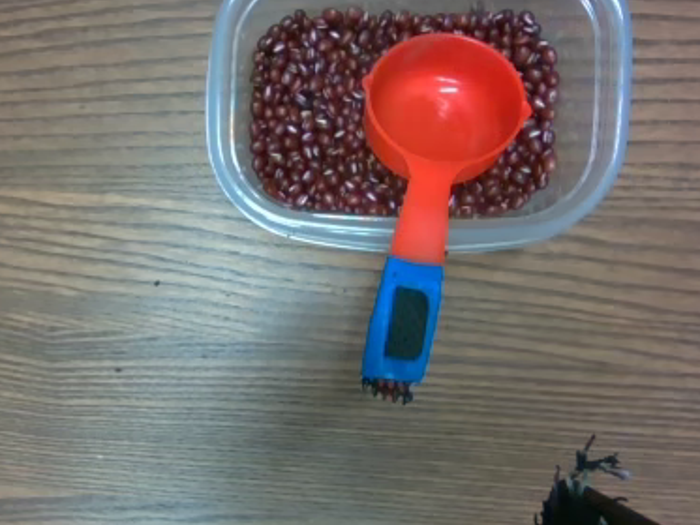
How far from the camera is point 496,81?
27.3 cm

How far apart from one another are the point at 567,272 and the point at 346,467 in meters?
0.148

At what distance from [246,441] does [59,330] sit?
117 millimetres

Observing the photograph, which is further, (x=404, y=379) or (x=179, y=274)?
(x=179, y=274)

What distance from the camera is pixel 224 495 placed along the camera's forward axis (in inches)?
12.26

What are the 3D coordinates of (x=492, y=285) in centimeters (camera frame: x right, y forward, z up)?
(6.9, 31.9, -1.2)

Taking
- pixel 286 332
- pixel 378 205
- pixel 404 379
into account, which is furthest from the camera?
pixel 286 332

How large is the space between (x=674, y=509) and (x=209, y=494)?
233mm

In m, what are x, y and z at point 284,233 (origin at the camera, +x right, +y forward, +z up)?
(-0.026, 0.243, 0.011)

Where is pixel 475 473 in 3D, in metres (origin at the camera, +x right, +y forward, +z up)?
(0.063, 0.319, -0.107)

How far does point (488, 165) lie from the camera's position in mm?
263

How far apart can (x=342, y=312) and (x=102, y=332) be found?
0.127m

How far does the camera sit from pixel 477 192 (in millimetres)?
285

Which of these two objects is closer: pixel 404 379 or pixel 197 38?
pixel 404 379

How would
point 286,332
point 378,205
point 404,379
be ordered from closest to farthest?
point 404,379
point 378,205
point 286,332

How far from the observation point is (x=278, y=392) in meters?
0.313

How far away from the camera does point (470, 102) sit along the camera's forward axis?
0.925ft

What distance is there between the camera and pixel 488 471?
319mm

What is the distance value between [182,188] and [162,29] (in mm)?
83

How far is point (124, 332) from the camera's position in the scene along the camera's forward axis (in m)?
0.308

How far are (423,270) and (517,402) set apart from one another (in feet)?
0.405

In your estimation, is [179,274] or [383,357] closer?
[383,357]

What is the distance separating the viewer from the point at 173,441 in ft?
1.016
